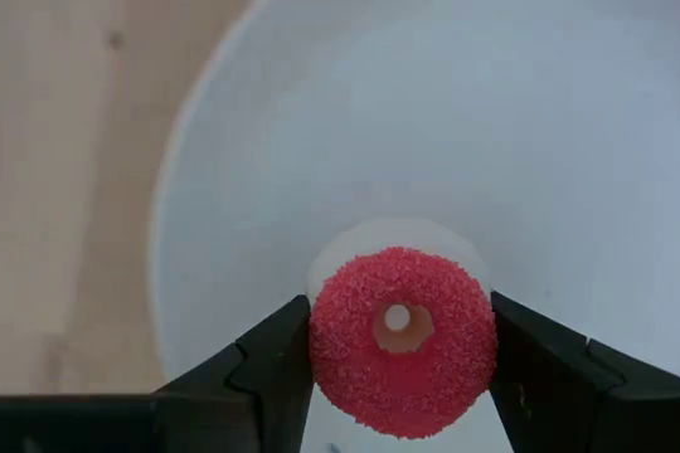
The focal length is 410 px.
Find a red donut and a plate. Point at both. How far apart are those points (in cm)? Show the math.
Red donut: at (403, 340), depth ≈ 9.4 cm
Plate: at (553, 150), depth ≈ 12.3 cm
Difference in the image plane ≈ 7.0 cm
Depth difference = 12.3 − 9.4 = 2.9 cm
Straight-line distance = √(difference in the image plane² + depth difference²) = √(7.0² + 2.9²) = 7.6 cm
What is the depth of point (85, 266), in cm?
12.6
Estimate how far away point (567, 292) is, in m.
0.13
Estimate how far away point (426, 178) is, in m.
0.12
